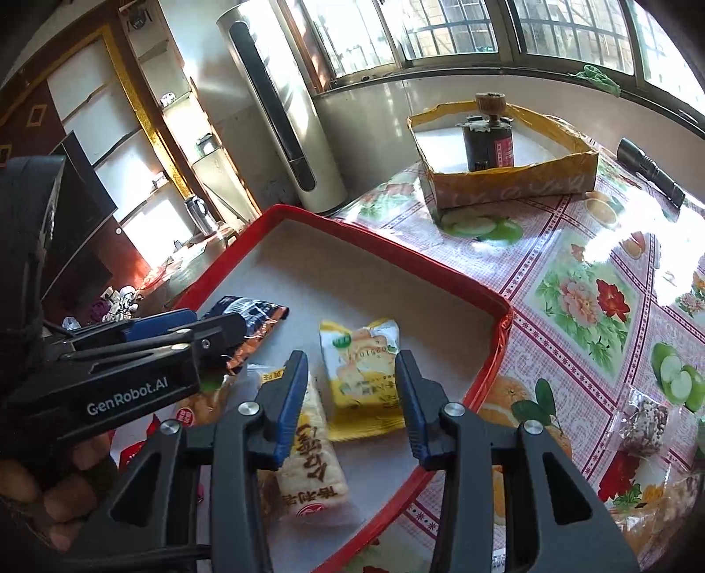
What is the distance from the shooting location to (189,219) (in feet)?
5.392

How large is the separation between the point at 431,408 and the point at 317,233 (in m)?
0.158

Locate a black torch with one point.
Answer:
(650, 174)

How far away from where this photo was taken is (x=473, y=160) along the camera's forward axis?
250 millimetres

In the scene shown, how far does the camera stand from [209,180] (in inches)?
62.55

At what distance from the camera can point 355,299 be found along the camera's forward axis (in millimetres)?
171

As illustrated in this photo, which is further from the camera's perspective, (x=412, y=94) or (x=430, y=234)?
(x=412, y=94)

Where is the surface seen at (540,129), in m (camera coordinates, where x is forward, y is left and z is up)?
(0.248, -0.258, 0.218)

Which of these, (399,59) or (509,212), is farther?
(399,59)

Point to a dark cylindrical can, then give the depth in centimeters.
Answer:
(487, 143), 22.3 centimeters

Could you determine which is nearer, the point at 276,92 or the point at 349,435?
the point at 349,435

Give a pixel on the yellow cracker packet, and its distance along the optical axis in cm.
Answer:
[364,375], 12.8 cm

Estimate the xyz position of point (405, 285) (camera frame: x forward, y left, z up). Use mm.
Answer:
(162, -34, 3)

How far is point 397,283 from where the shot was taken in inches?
6.48

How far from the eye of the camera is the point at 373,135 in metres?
1.530

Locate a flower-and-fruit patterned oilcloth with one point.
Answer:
[586, 304]

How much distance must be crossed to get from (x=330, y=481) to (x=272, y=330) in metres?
0.105

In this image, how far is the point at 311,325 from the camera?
17.1 cm

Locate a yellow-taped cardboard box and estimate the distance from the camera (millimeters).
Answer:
(516, 185), 192 millimeters

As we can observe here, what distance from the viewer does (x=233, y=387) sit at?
0.155 m

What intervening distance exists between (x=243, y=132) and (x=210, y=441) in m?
1.995

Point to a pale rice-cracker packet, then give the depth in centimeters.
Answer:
[309, 463], 11.0 centimeters

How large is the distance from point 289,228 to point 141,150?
6.107ft
